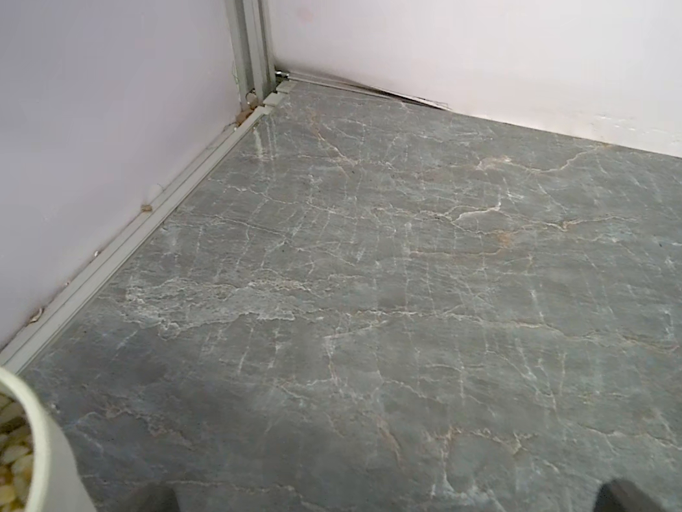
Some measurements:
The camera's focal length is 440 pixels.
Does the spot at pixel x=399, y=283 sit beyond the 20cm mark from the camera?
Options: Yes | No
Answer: Yes
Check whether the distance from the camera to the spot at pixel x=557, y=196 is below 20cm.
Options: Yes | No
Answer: No
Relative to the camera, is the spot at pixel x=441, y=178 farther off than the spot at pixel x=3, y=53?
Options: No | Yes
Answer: Yes
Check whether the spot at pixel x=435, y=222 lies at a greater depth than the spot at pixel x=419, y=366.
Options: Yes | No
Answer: Yes
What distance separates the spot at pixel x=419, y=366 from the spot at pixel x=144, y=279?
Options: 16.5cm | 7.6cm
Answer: 16.5cm
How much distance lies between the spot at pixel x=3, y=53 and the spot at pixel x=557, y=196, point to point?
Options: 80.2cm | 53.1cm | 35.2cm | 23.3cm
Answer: 35.2cm
